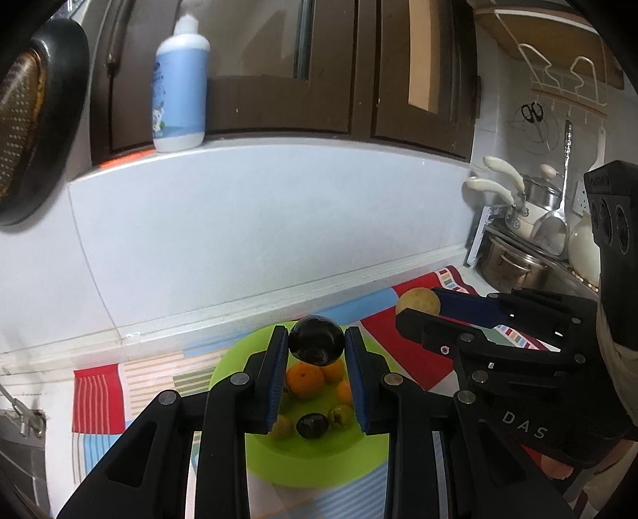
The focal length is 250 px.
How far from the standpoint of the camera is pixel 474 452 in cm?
4.1

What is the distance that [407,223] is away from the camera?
1.281 feet

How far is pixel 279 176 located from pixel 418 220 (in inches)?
10.47

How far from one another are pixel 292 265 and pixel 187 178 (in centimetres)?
17.1

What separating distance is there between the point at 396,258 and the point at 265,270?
24.0cm

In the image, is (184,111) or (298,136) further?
(298,136)

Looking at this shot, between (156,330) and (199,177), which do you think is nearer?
(199,177)

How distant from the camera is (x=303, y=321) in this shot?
0.396 ft

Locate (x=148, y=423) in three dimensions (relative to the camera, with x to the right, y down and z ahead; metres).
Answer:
(-0.053, 0.048, 0.052)

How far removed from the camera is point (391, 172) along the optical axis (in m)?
0.321

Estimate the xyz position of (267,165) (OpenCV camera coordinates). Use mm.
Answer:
(-52, -111, 238)

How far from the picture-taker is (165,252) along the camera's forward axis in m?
0.227

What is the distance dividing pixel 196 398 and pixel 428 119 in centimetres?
53.4

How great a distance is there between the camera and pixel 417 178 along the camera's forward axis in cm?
35.1

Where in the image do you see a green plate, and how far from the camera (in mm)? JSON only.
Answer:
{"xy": [315, 463], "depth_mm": 175}

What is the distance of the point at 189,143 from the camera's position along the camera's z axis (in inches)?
7.86

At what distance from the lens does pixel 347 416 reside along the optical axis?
0.678 ft

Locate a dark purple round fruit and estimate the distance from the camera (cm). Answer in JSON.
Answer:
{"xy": [316, 345], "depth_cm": 11.6}

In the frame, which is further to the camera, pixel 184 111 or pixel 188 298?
pixel 188 298
